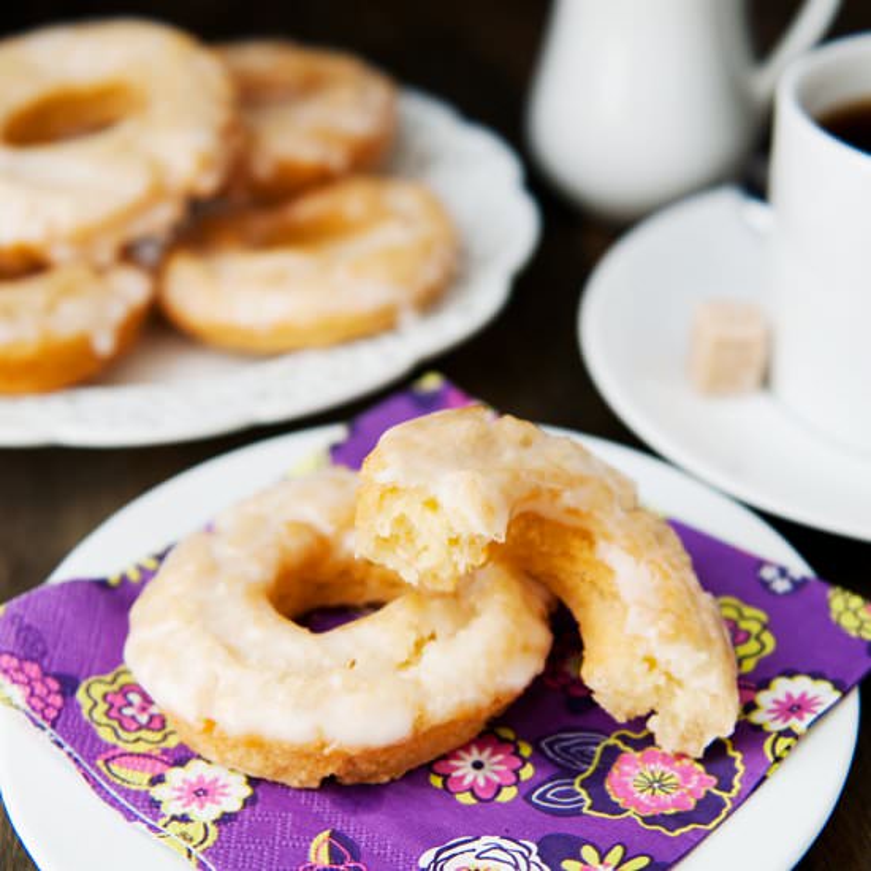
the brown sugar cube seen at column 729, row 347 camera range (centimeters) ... 46.1
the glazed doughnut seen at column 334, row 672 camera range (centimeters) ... 34.3
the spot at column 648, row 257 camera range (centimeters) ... 50.5
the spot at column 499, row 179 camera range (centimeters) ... 56.4
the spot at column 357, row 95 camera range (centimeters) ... 56.6
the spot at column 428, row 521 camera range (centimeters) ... 33.8
